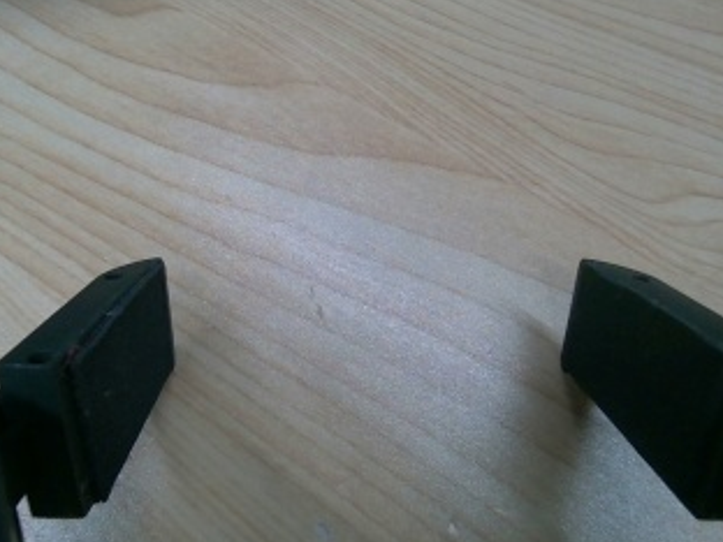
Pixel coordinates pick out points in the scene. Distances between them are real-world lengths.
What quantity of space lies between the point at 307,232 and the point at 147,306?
4.5 cm

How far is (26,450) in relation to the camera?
5.7 cm

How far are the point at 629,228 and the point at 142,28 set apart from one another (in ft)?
0.46

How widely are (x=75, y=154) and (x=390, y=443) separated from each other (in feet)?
0.33

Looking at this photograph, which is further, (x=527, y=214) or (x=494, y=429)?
(x=527, y=214)

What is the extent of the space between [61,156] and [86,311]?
0.241 feet

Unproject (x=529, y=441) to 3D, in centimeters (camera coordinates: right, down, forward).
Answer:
(3.1, 3.2, 9.7)

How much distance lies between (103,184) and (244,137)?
0.118 ft

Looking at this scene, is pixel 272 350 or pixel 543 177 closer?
pixel 272 350

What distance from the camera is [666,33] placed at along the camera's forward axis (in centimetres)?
15.2

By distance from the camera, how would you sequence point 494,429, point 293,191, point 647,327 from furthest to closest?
point 293,191 > point 494,429 > point 647,327

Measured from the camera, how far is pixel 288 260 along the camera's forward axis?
0.363 ft

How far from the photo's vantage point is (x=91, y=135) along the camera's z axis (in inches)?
4.83

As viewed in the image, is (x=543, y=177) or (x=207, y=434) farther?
(x=543, y=177)

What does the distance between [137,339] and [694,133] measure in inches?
5.55

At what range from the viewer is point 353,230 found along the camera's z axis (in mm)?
115

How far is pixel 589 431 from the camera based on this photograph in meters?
0.10

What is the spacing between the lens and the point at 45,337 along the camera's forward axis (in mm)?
60

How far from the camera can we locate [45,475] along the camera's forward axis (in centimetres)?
5.8

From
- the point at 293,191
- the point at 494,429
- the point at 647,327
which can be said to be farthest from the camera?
the point at 293,191

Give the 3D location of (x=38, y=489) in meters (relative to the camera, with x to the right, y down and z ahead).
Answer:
(-0.040, 0.027, 0.059)

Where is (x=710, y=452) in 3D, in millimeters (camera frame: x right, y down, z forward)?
(42, 22, 64)

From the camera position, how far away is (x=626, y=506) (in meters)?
0.09
